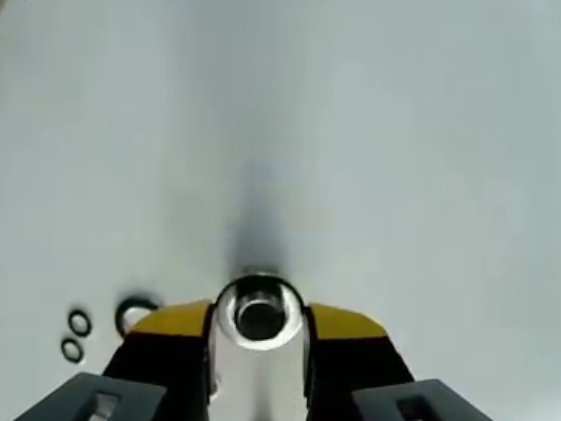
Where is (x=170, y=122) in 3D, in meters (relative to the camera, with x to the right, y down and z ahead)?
(-0.067, -0.053, 0.187)

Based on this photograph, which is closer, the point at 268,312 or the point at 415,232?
the point at 268,312

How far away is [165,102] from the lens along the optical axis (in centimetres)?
18.8

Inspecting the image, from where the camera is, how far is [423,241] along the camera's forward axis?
19.1 cm

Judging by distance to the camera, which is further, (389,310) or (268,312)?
(389,310)

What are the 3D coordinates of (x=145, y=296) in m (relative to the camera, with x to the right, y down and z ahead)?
(-0.078, 0.053, 0.178)

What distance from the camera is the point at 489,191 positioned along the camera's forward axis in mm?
197

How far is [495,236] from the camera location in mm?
195

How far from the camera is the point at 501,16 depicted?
213 mm

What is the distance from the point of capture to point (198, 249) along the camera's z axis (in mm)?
183

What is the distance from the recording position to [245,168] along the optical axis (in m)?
0.19

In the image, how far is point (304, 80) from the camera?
0.19 metres

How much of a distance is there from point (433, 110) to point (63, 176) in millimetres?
252

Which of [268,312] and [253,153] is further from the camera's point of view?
[253,153]

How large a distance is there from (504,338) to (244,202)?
21.7 cm

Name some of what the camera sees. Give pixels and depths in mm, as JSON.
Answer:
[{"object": "large bolt", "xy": [258, 313], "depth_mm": 127}]

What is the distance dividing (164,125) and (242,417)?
0.19 m

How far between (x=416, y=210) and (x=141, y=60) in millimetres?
205
